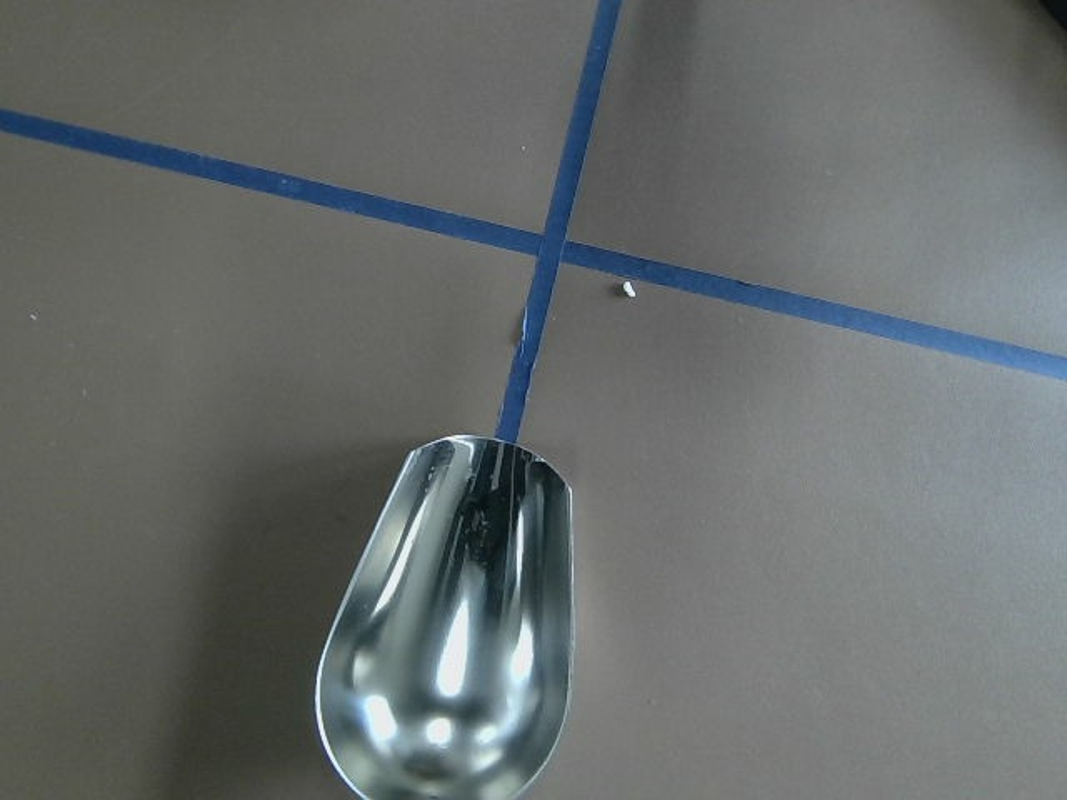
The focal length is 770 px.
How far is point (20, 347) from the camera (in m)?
0.337
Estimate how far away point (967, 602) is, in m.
0.340
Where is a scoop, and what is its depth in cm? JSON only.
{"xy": [442, 687], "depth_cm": 31.1}
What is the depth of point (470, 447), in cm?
33.3
